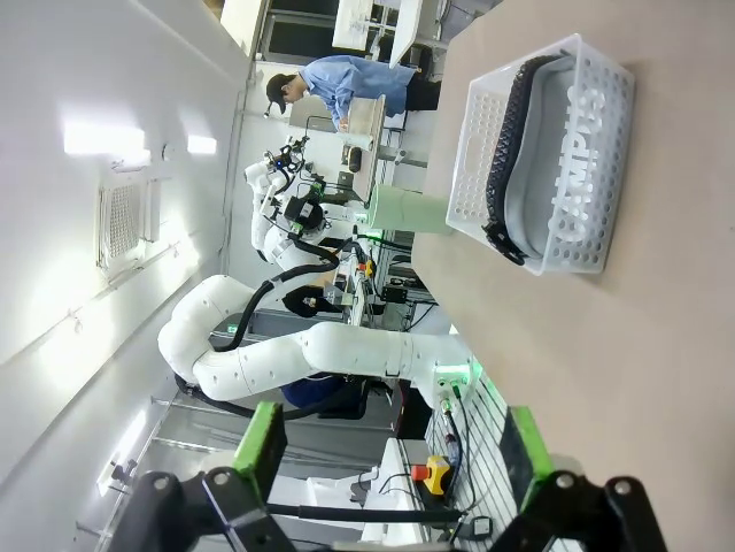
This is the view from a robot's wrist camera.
Input: Which is the far one, the surface at column 366, row 437 or the surface at column 136, row 189?
Output: surface at column 366, row 437
Input: The surface at column 106, row 169 — depth (metres)? Digits only.
Output: 2.27
Input: From the camera, how far is the surface at column 133, row 334 (metres)? Digits only.
Output: 3.04
Input: Let me know the depth of the surface at column 201, row 85. Use metres. Digits only.
Output: 3.65
Input: The surface at column 118, row 363 and the surface at column 366, row 437: distance (metres)? Digits only.
Output: 2.33
